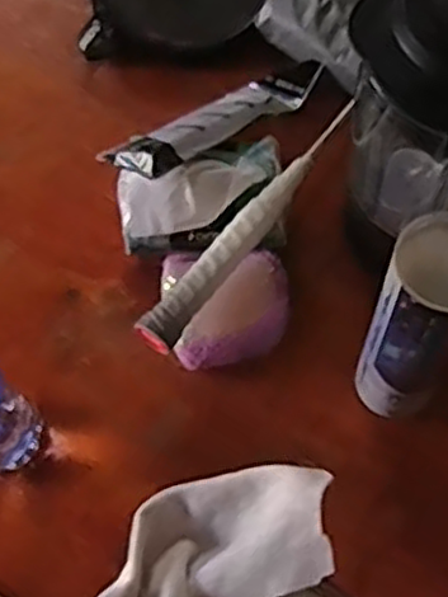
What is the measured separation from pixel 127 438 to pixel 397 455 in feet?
0.72

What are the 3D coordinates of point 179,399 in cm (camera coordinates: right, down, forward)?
(-3.6, 8.4, 70.7)

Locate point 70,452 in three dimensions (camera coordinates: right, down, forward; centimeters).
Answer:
(-12.5, 12.7, 69.8)

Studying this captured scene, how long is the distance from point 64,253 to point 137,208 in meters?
0.10

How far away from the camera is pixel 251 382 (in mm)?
711

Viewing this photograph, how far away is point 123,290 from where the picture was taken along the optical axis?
29.54 inches

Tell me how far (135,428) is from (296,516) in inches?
13.78

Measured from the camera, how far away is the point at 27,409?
68.4 cm

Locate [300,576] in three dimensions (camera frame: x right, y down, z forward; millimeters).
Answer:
(33, 119, 360)

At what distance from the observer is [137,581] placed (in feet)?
1.22

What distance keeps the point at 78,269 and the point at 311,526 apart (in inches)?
17.56

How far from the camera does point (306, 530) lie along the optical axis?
36.4 cm

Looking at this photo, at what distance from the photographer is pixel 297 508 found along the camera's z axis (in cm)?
37.2

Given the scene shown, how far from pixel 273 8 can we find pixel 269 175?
188mm

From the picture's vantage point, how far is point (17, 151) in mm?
802

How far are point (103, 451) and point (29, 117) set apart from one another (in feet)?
1.07

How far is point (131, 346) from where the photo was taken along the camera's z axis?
720 mm

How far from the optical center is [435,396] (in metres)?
0.67
